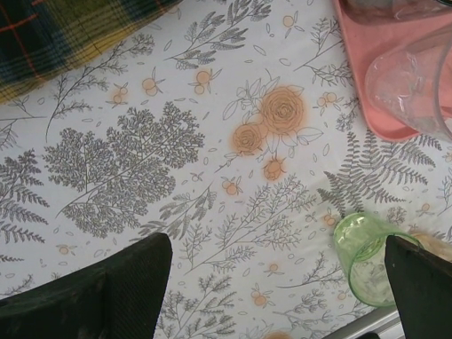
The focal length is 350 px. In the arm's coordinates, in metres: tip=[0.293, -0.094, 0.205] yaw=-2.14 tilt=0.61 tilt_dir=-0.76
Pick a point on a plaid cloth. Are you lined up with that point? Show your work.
Plaid cloth: pixel (51, 27)
Going straight down, the gripper lands at: (252, 162)
Error right in the image ~ -0.152 m
Error up in the image ~ 0.113 m
Image right, in the arm's axes = (cos(yaw), sin(yaw)) = (cos(-2.14), sin(-2.14)) = (-0.539, -0.842)
Image up, in the arm's axes = (-sin(yaw), cos(yaw)) = (0.842, -0.539)
Move = error right * image right + error up * image up = -0.152 * (-0.539, -0.842) + 0.113 * (0.842, -0.539) = (0.177, 0.067) m
New position = tip + move = (0.293, -0.094) + (0.177, 0.067) = (0.470, -0.027) m
Distance to move = sqrt(0.177**2 + 0.067**2) = 0.189 m
Lined up (within 0.02 m)? 0.189 >= 0.02, so no
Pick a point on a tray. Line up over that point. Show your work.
Tray: pixel (367, 42)
Going straight down, the gripper lands at: (252, 162)
Error right in the image ~ 0.106 m
Error up in the image ~ 0.109 m
Image right, in the arm's axes = (cos(yaw), sin(yaw)) = (cos(-2.14), sin(-2.14)) = (-0.539, -0.842)
Image up, in the arm's axes = (-sin(yaw), cos(yaw)) = (0.842, -0.539)
Move = error right * image right + error up * image up = 0.106 * (-0.539, -0.842) + 0.109 * (0.842, -0.539) = (0.035, -0.148) m
New position = tip + move = (0.293, -0.094) + (0.035, -0.148) = (0.328, -0.242) m
Distance to move = sqrt(0.035**2 + (-0.148)**2) = 0.152 m
Already lined up (within 0.02 m)? 0.152 >= 0.02, so no
